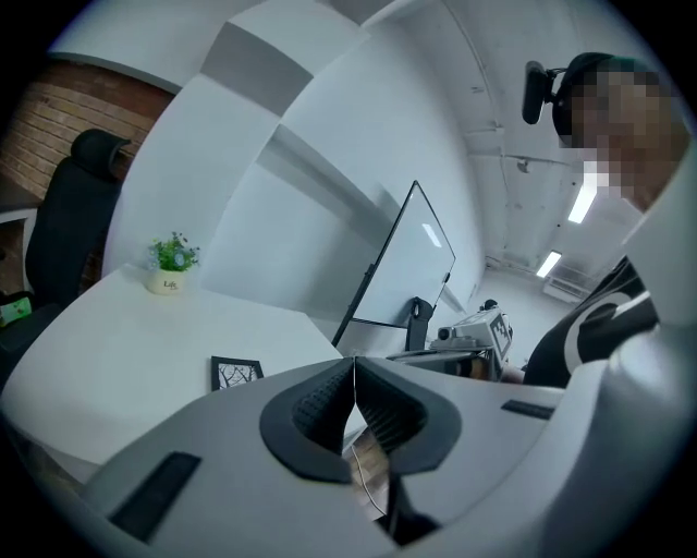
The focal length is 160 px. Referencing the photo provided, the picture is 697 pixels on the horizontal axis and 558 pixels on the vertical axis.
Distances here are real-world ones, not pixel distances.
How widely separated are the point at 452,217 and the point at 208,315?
7.158 feet

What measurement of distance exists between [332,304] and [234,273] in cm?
66.8

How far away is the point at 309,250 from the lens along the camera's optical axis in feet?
3.055

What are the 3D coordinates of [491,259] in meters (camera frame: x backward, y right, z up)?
(-3.545, 3.738, 0.497)

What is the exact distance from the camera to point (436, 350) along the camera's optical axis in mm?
221

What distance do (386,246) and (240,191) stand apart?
2.558ft

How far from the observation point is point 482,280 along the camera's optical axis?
12.892 feet

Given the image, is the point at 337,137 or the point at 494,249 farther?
the point at 494,249

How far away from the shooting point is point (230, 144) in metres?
0.401

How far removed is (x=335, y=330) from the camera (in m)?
1.269

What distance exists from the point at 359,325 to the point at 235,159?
1383 millimetres

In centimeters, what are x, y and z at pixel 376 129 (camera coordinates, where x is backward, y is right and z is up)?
(-75.1, 15.1, 86.7)

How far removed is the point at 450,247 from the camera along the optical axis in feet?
4.831

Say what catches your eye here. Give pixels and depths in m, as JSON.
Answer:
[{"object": "whiteboard", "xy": [405, 263], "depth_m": 1.044}]

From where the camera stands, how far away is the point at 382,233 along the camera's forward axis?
4.063 feet

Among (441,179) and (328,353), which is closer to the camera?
(328,353)

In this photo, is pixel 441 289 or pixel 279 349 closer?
pixel 279 349

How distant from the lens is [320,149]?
24.86 inches
